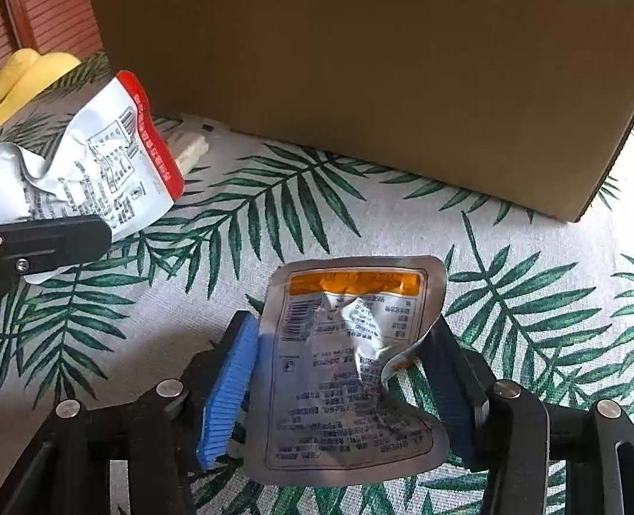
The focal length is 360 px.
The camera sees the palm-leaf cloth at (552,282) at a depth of 13.1 centimetres.
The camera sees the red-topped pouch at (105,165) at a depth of 11.5 centimetres.
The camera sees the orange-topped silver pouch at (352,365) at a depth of 10.0 centimetres.
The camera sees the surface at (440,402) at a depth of 9.0 centimetres.
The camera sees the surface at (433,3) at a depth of 10.0 centimetres.
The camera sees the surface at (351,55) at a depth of 13.1 centimetres.
